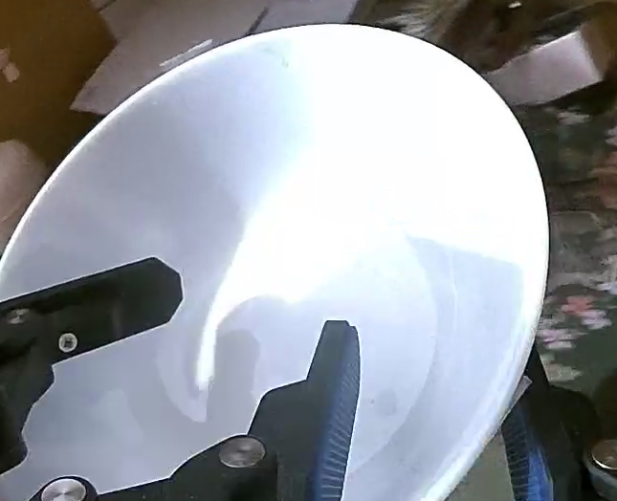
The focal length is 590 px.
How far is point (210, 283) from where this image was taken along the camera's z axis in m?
0.178

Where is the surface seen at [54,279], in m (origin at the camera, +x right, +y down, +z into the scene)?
(-0.075, 0.010, 0.162)

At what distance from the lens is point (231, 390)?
16.2 cm

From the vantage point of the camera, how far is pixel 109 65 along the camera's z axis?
0.409 meters

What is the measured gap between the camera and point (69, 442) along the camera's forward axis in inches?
5.72

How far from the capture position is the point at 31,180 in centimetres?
34.0

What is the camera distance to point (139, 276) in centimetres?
15.4

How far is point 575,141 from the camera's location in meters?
0.305

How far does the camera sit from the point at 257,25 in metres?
0.337

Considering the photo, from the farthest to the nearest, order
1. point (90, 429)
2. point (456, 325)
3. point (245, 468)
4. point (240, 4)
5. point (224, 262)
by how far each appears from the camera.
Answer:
point (240, 4)
point (224, 262)
point (90, 429)
point (456, 325)
point (245, 468)

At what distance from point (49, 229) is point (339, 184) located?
87 millimetres

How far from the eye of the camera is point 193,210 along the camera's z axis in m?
0.179

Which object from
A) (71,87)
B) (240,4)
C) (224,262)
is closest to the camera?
(224,262)

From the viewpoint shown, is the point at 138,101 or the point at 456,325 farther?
the point at 138,101

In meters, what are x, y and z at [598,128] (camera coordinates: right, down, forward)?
(0.163, -0.069, 0.301)

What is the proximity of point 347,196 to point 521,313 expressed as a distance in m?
0.081

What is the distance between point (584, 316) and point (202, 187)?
21.0 cm

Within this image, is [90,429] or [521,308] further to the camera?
[90,429]

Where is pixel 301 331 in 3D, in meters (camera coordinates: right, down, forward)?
(-0.002, 0.022, 0.160)

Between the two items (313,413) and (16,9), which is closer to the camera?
(313,413)

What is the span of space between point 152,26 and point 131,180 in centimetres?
28.7

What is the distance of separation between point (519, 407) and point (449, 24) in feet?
0.918

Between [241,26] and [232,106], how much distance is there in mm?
199
